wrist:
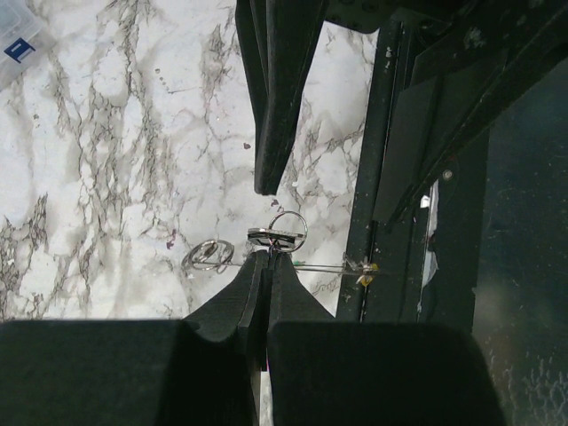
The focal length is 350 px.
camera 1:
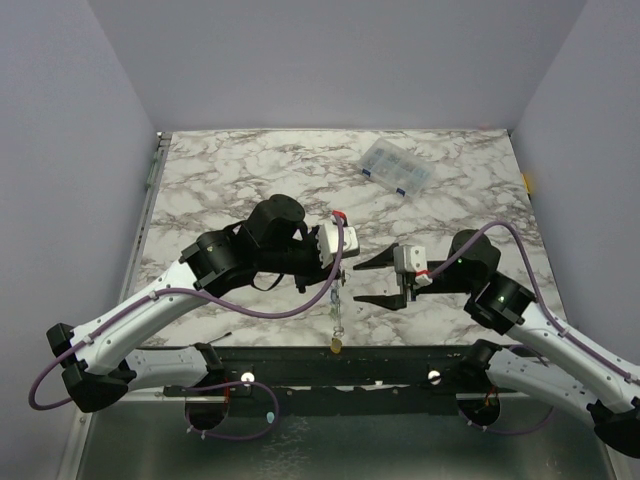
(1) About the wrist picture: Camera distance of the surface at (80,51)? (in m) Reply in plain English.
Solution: Somewhere near 0.452m.
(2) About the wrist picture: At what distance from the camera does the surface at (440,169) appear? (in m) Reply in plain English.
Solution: 0.131m from the camera.
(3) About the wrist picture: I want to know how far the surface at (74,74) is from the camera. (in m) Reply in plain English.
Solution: Depth: 0.448m.
